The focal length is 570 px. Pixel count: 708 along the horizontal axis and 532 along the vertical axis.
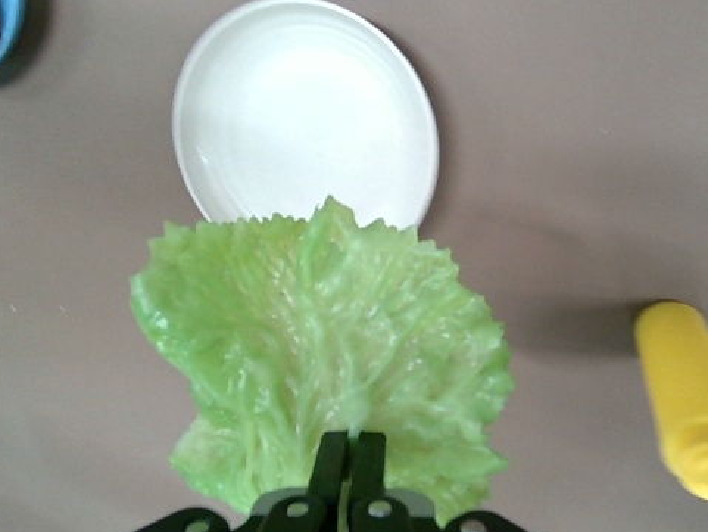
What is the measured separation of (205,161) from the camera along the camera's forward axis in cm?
44.7

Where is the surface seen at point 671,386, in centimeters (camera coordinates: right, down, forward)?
(18.0, 6.8, 31.0)

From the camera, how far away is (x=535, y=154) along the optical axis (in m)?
0.381

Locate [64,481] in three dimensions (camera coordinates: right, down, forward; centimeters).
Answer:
(-33.7, 25.0, 68.6)

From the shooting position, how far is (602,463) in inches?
17.93

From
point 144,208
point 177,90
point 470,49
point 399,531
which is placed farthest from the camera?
point 144,208

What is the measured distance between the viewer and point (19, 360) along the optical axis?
628 millimetres

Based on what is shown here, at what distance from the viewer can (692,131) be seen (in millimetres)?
345

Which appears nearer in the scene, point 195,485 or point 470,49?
point 195,485

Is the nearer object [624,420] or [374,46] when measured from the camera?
[374,46]

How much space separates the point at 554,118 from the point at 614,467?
0.947ft

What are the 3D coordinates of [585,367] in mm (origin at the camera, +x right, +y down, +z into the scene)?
(179, 78, 429)

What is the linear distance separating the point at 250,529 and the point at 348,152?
32.7 centimetres

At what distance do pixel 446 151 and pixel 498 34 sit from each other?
0.083 m

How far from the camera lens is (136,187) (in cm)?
49.6

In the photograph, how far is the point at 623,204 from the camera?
37.4 cm

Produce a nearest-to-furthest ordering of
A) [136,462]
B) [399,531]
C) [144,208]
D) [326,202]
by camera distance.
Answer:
[399,531] < [326,202] < [144,208] < [136,462]

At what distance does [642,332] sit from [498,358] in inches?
11.27

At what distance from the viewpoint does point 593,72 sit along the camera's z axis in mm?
350

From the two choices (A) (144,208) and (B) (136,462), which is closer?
(A) (144,208)

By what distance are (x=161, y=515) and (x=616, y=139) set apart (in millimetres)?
607

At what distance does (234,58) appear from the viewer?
1.349 ft

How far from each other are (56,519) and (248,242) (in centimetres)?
71.2
